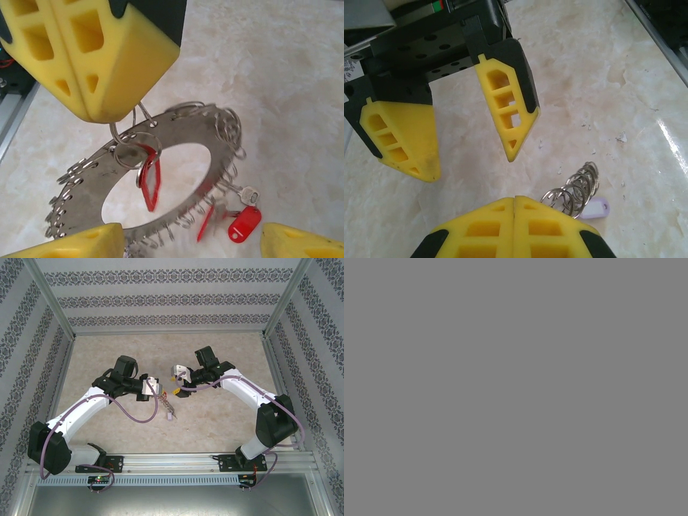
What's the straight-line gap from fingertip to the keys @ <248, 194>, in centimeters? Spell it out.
twenty-one centimetres
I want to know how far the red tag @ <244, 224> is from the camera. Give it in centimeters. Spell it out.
twenty-six centimetres
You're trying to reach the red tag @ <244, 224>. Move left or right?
right
